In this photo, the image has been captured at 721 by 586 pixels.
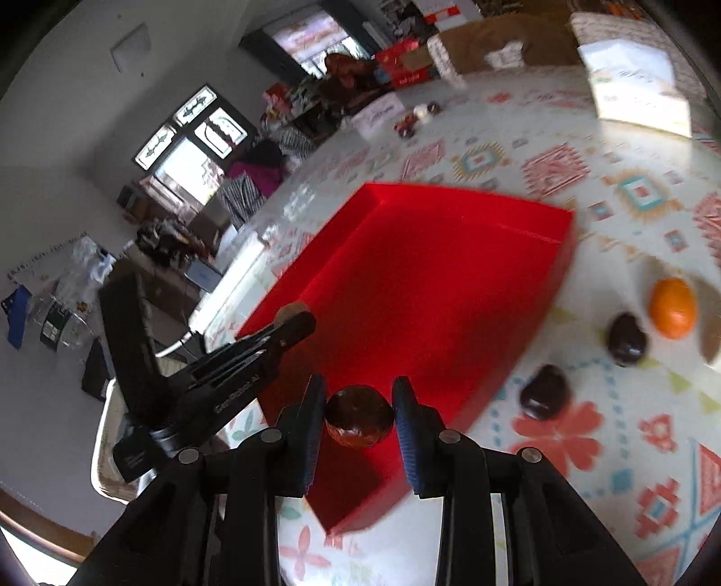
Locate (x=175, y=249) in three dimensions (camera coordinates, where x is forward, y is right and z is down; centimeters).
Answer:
(279.6, -219.9, -75.1)

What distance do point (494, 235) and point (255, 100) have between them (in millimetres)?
5471

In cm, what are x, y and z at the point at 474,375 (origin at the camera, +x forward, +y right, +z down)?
(14.7, 6.9, 3.7)

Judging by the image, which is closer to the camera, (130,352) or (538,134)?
(130,352)

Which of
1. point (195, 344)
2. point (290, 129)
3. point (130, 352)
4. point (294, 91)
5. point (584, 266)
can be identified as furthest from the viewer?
point (294, 91)

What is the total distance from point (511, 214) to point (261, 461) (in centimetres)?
20.3

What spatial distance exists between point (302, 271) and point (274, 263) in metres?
0.139

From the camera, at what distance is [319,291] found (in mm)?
285

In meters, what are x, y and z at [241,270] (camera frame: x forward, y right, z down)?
(0.466, -0.206, -0.074)

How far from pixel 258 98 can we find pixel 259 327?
5416mm

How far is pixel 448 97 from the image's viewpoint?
411 millimetres

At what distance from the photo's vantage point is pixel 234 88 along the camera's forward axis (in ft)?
11.142

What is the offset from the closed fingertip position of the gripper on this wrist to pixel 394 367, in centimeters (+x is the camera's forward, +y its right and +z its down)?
(5.5, 2.5, 0.2)

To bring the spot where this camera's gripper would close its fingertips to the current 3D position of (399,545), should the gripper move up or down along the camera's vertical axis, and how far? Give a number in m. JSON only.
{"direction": "down", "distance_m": 0.098}

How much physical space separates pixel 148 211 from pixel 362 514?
491.5cm

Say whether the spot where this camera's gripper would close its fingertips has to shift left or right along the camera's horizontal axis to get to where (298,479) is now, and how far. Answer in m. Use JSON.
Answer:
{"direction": "left", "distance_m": 0.017}

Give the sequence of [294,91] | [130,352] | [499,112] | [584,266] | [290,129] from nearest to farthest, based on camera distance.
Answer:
[130,352], [584,266], [499,112], [290,129], [294,91]

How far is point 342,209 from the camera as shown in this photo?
0.290m

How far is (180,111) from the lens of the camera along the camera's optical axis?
10.367 ft

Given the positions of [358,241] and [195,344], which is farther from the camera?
[195,344]

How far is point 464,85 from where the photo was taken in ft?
1.337

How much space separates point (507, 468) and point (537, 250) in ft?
0.502

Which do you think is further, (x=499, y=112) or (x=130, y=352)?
(x=499, y=112)

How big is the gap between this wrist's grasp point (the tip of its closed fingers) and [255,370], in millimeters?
55

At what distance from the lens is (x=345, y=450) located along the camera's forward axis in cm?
17.0

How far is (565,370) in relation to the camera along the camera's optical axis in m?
0.116

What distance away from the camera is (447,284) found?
193 mm
